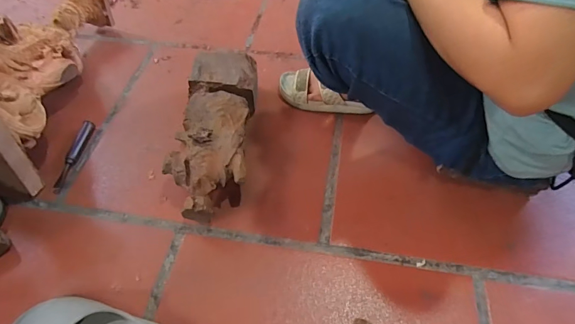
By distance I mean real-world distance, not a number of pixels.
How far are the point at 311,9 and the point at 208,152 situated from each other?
34.5 cm

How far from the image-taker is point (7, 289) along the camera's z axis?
2.025 feet

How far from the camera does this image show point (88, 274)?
0.643 m

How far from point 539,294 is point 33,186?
0.926 meters

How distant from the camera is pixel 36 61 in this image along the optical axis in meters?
0.830

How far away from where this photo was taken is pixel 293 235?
0.673 metres

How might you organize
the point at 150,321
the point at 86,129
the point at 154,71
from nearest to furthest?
the point at 150,321
the point at 86,129
the point at 154,71

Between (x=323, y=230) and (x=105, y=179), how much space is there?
46.3 centimetres

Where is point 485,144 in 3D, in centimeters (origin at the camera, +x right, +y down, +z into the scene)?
(28.6, -2.6, 53.6)

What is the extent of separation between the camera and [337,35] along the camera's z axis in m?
0.417

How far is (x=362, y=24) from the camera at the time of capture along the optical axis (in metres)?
0.404

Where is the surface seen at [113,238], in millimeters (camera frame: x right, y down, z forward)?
(-314, 139, 672)

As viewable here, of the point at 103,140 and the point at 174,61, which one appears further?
the point at 174,61

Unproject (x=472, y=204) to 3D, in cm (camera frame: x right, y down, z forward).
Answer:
(33.9, 7.8, 68.1)

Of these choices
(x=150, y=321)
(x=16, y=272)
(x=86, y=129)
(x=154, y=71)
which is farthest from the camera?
(x=154, y=71)

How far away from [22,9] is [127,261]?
1057 mm

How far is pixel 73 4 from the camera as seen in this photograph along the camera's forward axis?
974mm

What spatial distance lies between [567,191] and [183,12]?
1.067m

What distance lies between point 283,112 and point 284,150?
113 mm

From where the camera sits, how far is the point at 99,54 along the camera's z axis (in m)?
1.040

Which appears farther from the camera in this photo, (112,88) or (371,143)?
(112,88)

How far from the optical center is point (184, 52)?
1.019 metres

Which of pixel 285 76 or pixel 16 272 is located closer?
pixel 16 272
